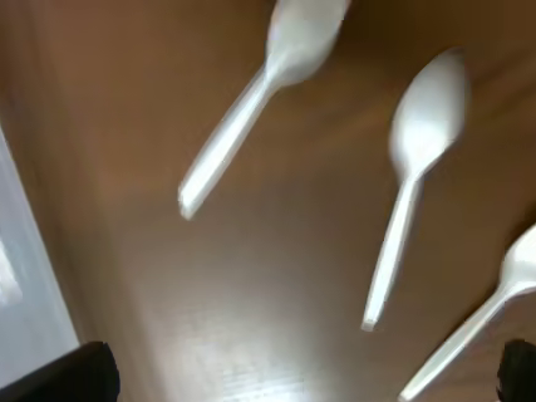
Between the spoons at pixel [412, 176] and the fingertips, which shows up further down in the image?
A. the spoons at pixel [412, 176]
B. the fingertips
B
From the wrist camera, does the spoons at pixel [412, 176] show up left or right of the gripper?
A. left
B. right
B
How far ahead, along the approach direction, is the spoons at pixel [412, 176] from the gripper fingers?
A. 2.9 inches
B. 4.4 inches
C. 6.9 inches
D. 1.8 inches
C
